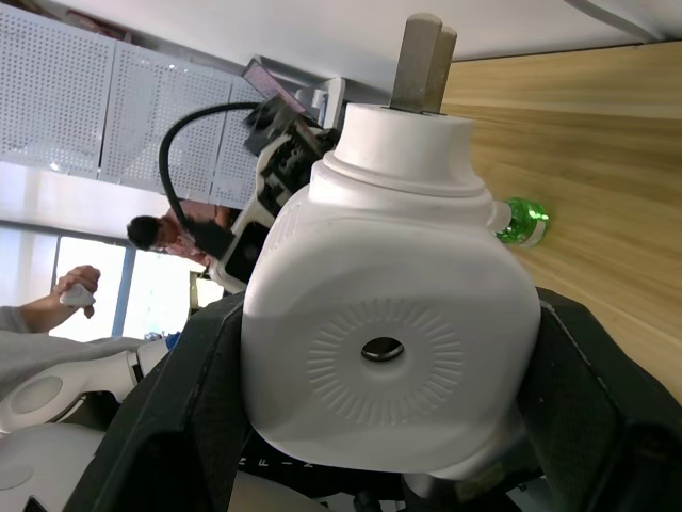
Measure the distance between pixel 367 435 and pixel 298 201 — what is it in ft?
0.170

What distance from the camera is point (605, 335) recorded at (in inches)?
2.75

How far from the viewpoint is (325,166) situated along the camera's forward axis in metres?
0.082

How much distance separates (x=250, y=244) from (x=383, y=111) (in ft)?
0.641

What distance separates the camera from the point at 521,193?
398 mm

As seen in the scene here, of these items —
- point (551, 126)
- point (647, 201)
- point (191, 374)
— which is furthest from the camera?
point (551, 126)

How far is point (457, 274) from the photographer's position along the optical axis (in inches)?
2.81

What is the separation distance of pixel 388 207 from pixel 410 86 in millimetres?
25

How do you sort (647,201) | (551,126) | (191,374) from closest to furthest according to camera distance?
1. (191,374)
2. (647,201)
3. (551,126)

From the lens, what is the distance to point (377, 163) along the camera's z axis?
74mm

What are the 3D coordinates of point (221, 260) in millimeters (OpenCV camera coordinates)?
(-72, 2, 248)

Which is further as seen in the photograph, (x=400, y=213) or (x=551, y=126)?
(x=551, y=126)

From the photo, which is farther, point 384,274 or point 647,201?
point 647,201

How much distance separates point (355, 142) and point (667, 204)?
30.0 cm

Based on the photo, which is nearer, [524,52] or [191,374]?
[191,374]

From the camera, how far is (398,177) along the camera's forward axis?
0.074m

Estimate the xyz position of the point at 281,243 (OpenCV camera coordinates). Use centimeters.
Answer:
(-1.0, -0.2, 7.4)

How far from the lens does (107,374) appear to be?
35.2 cm

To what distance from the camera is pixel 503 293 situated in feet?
0.239

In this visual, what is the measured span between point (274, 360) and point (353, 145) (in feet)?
0.139

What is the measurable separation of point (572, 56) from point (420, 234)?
397 millimetres

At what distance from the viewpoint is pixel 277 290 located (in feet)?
0.235

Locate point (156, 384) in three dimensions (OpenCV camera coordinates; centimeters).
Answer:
(-2.8, 1.9, 6.3)
